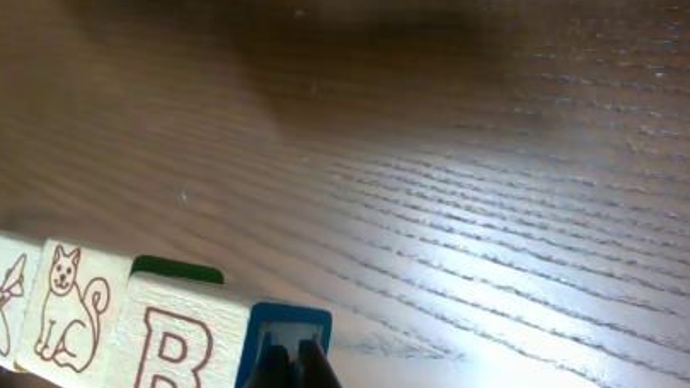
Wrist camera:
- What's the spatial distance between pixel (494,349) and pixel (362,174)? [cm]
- 7.1 cm.
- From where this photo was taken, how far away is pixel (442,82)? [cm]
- 17.0 cm.
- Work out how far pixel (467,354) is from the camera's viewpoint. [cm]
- 19.2 cm.
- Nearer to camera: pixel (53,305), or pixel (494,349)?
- Pixel (53,305).
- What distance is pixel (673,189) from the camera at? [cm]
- 15.0 cm.
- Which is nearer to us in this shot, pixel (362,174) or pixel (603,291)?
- Pixel (603,291).
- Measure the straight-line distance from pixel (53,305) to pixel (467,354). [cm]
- 13.3 cm.
